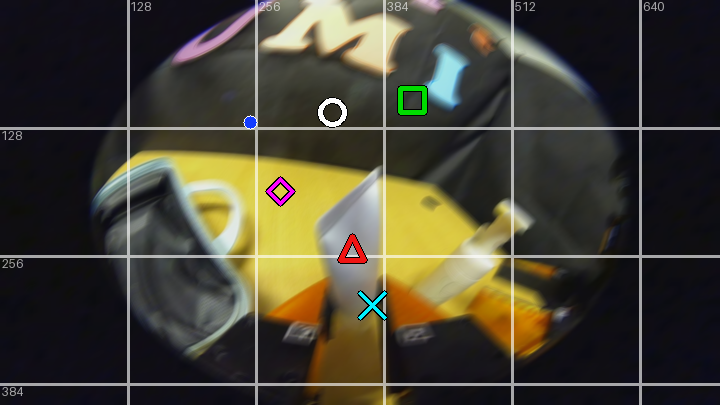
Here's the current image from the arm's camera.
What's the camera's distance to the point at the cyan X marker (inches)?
4.1 in

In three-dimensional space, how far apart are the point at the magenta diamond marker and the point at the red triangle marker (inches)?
11.2 in

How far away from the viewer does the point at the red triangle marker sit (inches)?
3.0 in

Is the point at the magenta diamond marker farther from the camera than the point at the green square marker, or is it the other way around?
the point at the green square marker

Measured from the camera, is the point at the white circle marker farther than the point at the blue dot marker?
yes

